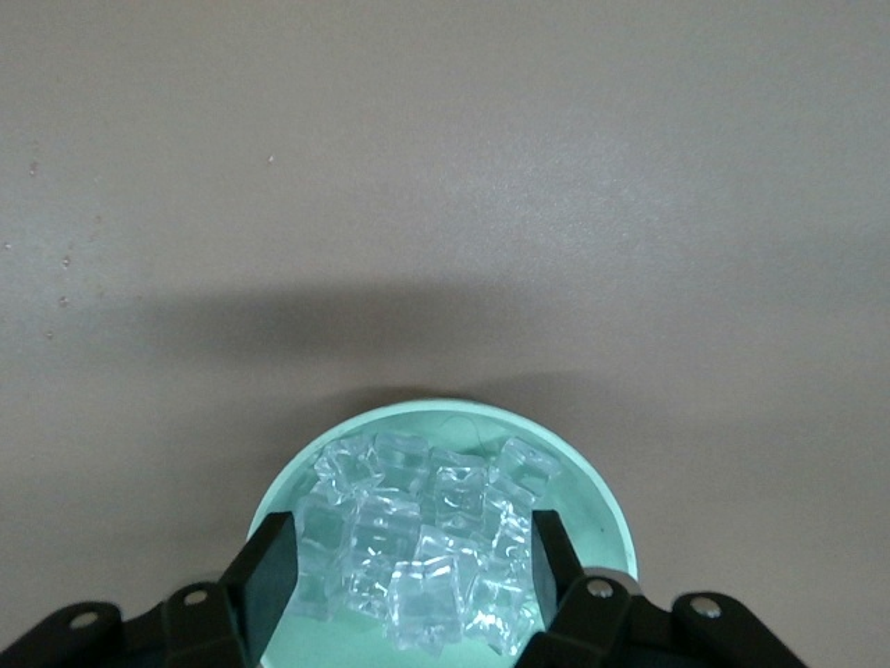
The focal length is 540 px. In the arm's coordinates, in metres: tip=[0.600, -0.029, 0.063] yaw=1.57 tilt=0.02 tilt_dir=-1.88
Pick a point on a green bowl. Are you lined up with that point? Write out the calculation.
Green bowl: at (348, 640)
Where the gripper would land: (421, 475)
Error right in the image: about -0.030 m
Error up in the image: about -0.067 m
Image right, in the arm's axes = (cos(yaw), sin(yaw)) = (cos(1.57), sin(1.57)) = (0.001, 1.000)
Image up, in the arm's axes = (-sin(yaw), cos(yaw)) = (-1.000, 0.001)
Move = error right * image right + error up * image up = -0.030 * (0.001, 1.000) + (-0.067) * (-1.000, 0.001) = (0.067, -0.030) m
Goal = tip + move = (0.600, -0.029) + (0.067, -0.030) = (0.667, -0.059) m
Distance to move = sqrt(0.067^2 + (-0.030)^2) = 0.073 m
Lined up (within 0.02 m)? 0.073 >= 0.02, so no
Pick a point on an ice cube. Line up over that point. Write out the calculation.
Ice cube: at (422, 599)
Where the gripper would land: (421, 475)
Error right in the image: about -0.001 m
Error up in the image: about -0.053 m
Image right, in the arm's axes = (cos(yaw), sin(yaw)) = (cos(1.57), sin(1.57)) = (0.001, 1.000)
Image up, in the arm's axes = (-sin(yaw), cos(yaw)) = (-1.000, 0.001)
Move = error right * image right + error up * image up = -0.001 * (0.001, 1.000) + (-0.053) * (-1.000, 0.001) = (0.053, -0.001) m
Goal = tip + move = (0.600, -0.029) + (0.053, -0.001) = (0.653, -0.030) m
Distance to move = sqrt(0.053^2 + (-0.001)^2) = 0.053 m
Lined up before the move (within 0.02 m)? 0.053 >= 0.02, so no
